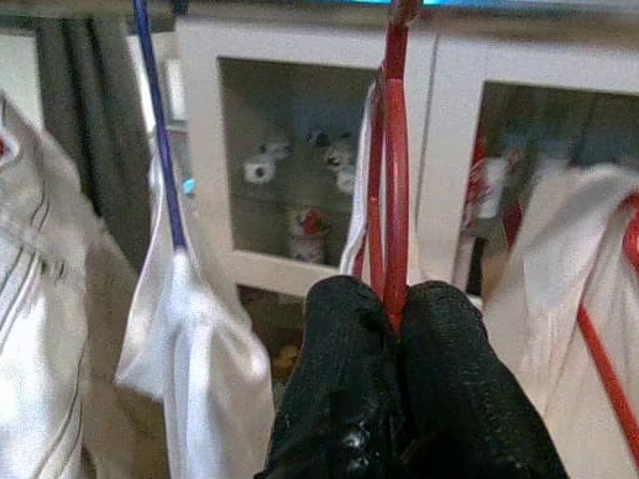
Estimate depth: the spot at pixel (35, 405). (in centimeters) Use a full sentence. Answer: From where the picture was taken, the spot at pixel (35, 405) is about 19 centimeters away.
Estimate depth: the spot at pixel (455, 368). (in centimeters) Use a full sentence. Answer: From where the picture was taken, the spot at pixel (455, 368) is about 7 centimeters away.
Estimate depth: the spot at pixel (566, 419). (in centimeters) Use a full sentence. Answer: From where the picture was taken, the spot at pixel (566, 419) is about 21 centimeters away.
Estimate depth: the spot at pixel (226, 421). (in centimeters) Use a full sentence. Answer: From where the picture was taken, the spot at pixel (226, 421) is about 15 centimeters away.
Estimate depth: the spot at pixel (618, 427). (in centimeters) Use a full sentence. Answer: From where the picture was taken, the spot at pixel (618, 427) is about 20 centimeters away.
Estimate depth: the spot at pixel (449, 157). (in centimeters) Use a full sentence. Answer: From where the picture was taken, the spot at pixel (449, 157) is about 63 centimeters away.
